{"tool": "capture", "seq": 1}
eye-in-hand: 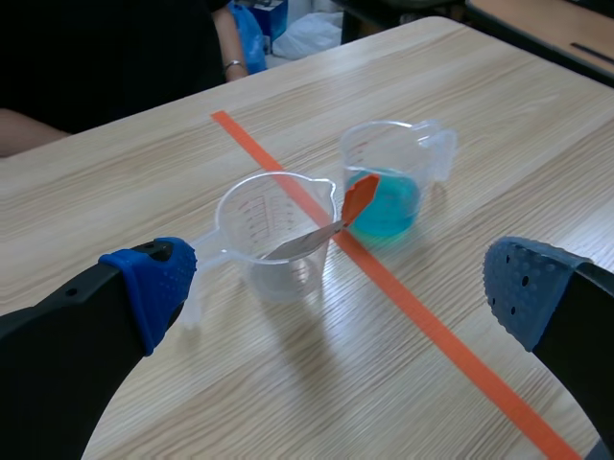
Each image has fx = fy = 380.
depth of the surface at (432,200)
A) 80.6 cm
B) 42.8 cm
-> B
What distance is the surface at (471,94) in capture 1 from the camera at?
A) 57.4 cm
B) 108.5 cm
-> A
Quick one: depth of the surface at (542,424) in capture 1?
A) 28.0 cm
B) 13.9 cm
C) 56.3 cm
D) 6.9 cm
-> A
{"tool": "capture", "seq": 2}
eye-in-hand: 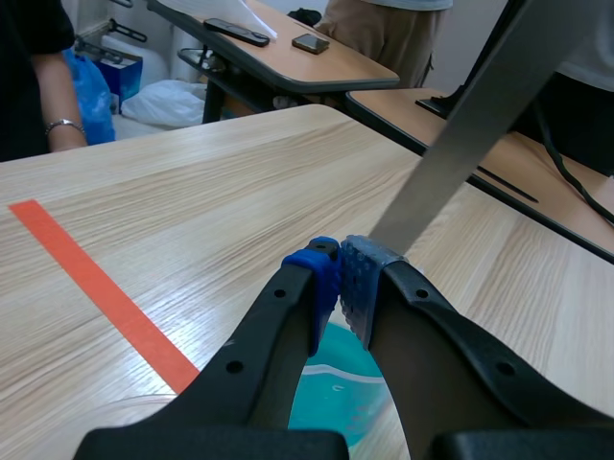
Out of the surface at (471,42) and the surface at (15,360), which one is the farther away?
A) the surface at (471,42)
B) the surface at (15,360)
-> A
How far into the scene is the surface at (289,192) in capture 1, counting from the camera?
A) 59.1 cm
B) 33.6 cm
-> B
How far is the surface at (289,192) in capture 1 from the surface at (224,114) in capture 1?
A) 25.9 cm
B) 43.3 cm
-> A
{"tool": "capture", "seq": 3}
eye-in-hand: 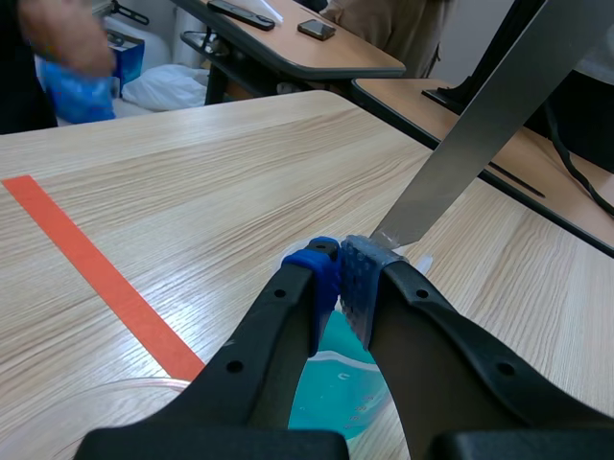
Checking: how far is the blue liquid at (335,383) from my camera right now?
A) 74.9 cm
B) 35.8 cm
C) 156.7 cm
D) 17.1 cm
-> D
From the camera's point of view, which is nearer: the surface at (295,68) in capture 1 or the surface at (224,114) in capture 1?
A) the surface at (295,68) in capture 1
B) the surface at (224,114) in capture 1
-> B
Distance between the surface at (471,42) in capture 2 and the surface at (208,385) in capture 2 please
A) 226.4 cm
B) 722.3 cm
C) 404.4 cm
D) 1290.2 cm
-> A
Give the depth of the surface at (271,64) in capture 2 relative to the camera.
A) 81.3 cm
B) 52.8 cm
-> A
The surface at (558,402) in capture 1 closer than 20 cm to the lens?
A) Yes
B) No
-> B
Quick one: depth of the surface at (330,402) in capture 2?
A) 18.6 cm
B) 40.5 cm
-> A
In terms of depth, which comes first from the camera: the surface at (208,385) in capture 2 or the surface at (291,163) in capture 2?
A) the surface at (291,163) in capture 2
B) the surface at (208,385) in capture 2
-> B
